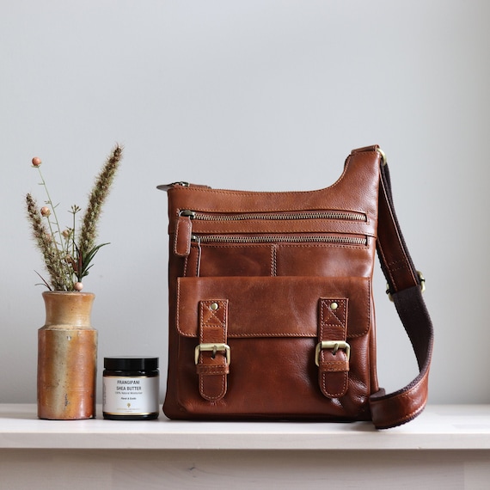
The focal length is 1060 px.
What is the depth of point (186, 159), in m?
1.403
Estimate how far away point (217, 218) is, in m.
1.181
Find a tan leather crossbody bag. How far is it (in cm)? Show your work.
Location: (288, 301)
Edges: (169, 365), (404, 241)
Apparent span = sqrt((404 - 169)^2 + (365 - 241)^2) = 266 px
Real span ≈ 28.8 cm
Depth = focal length * real span / apparent span = 1060 * 28.8 / 266 = 114.8 cm
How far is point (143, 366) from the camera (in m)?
1.150
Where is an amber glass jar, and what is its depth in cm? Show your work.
Location: (131, 388)
Edges: (130, 419), (131, 356)
Apparent span = sqrt((131 - 130)^2 + (419 - 356)^2) = 63 px
Real span ≈ 6.9 cm
Depth = focal length * real span / apparent span = 1060 * 6.9 / 63 = 116.1 cm
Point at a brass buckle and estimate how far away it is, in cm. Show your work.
Location: (419, 279)
Edges: (387, 294), (425, 279)
Apparent span = sqrt((425 - 387)^2 + (294 - 279)^2) = 41 px
Real span ≈ 4.6 cm
Depth = focal length * real span / apparent span = 1060 * 4.6 / 41 = 118.9 cm
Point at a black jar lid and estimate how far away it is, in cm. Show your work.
Location: (131, 363)
Edges: (104, 363), (157, 364)
Apparent span = sqrt((157 - 104)^2 + (364 - 363)^2) = 53 px
Real span ≈ 5.8 cm
Depth = focal length * real span / apparent span = 1060 * 5.8 / 53 = 116.0 cm
